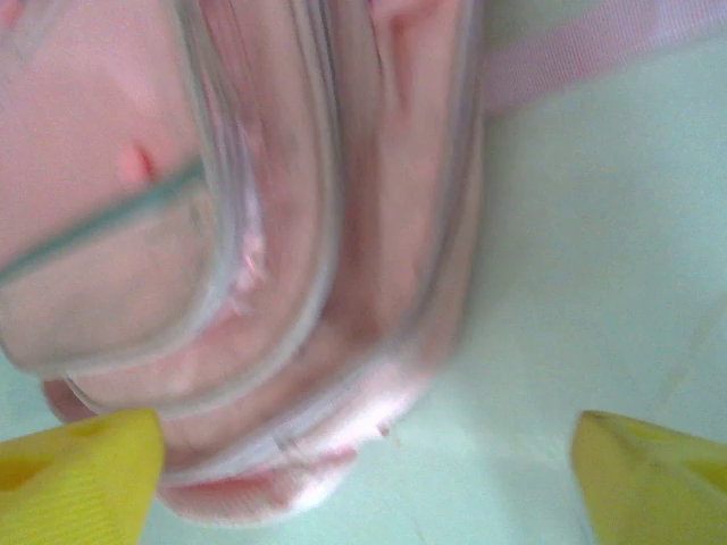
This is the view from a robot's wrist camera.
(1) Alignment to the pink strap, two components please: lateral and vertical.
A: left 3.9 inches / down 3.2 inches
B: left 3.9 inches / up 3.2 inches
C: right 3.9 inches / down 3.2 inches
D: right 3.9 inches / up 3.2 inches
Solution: D
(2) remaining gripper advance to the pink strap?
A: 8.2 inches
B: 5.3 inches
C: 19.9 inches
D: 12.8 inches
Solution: B
